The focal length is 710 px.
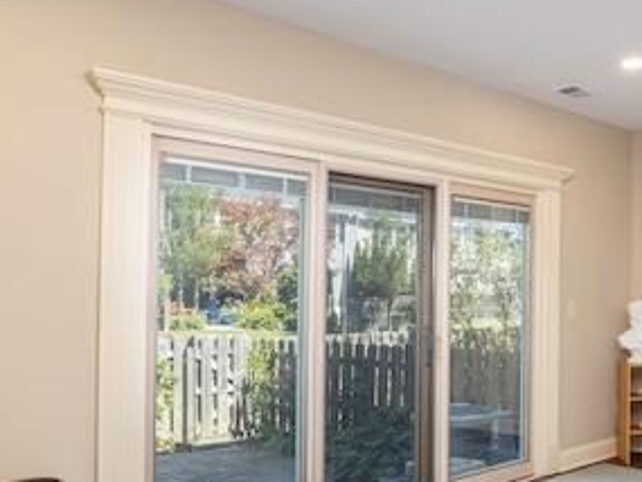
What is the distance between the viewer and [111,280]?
3.31m

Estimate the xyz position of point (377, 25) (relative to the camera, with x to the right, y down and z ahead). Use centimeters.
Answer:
(32, -113, 389)

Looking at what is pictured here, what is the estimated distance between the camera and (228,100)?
11.8 ft

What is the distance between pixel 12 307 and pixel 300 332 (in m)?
1.34

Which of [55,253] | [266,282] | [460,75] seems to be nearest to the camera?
[55,253]

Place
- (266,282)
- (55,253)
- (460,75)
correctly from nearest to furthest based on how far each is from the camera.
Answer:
(55,253), (266,282), (460,75)

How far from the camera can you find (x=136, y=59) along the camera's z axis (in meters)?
3.47

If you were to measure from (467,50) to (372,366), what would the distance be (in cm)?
193

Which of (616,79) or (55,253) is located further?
(616,79)

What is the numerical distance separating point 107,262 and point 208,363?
689 millimetres

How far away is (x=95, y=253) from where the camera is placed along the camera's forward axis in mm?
3297

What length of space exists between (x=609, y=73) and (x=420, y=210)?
1499mm

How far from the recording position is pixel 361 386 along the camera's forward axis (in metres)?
4.12

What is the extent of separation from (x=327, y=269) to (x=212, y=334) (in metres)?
0.73

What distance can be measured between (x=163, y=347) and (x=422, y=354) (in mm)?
1612

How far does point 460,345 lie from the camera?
180 inches

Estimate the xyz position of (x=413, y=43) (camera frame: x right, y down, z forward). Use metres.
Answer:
(0.54, -1.11, 4.11)

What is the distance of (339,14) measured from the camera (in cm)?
378

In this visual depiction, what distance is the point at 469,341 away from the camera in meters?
4.64

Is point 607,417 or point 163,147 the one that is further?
point 607,417

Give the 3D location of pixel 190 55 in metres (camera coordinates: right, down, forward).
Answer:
(-0.57, -0.85, 3.62)

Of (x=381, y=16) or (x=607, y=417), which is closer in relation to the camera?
(x=381, y=16)

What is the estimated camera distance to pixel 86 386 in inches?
127
